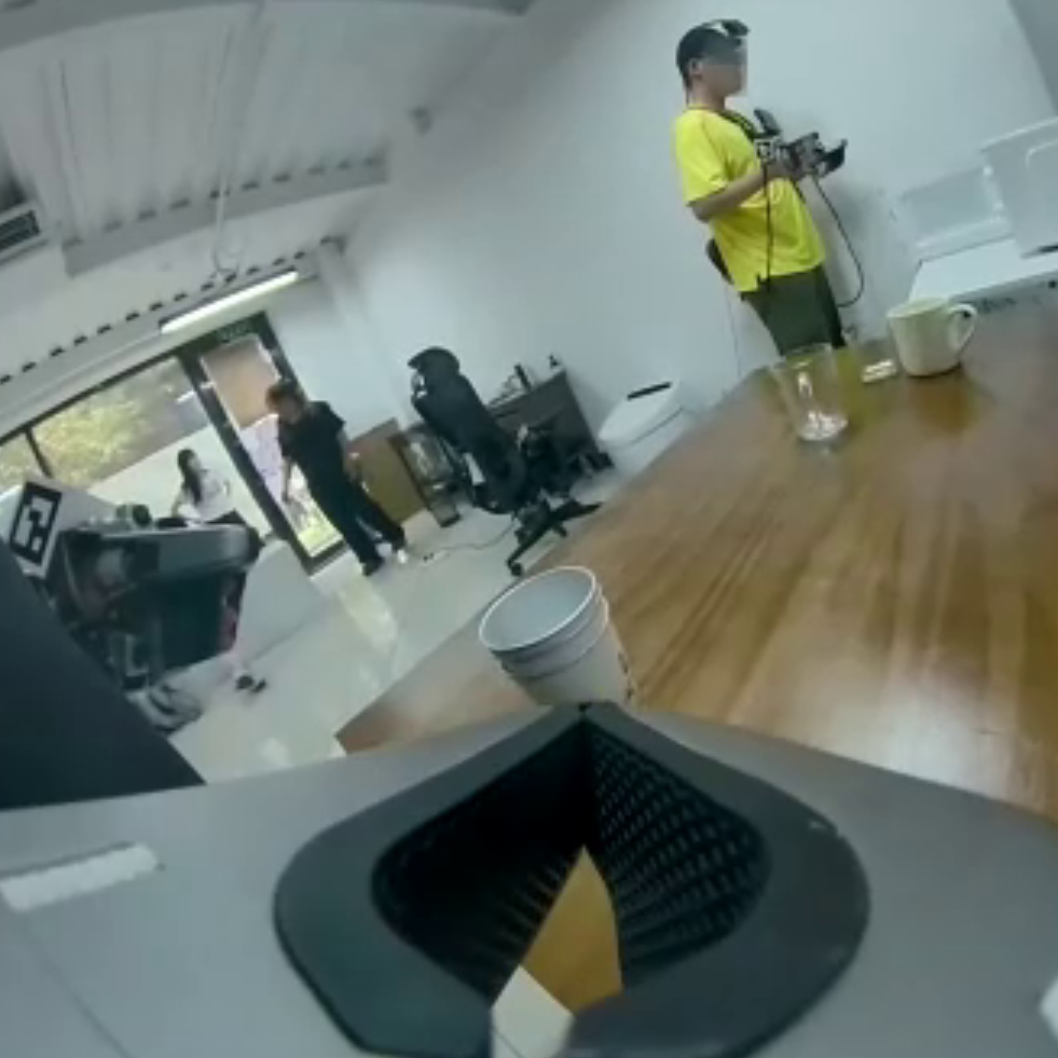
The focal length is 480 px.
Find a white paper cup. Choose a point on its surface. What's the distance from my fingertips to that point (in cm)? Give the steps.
Where the fingertips would meet: at (555, 690), depth: about 10.7 cm
White paper cup: at (554, 632), depth: about 23.7 cm
Ahead = object depth - fingertip depth = 23.7 - 10.7 = 13.0 cm
Right of the fingertips: about -0.8 cm
Down from the fingertips: about 3.3 cm
Distance = sqrt(ahead^2 + right^2 + down^2) = sqrt(13.0^2 + (-0.8)^2 + 3.3^2) = 13.4 cm
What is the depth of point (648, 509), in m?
0.603
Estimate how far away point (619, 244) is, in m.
2.542
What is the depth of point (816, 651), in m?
0.280
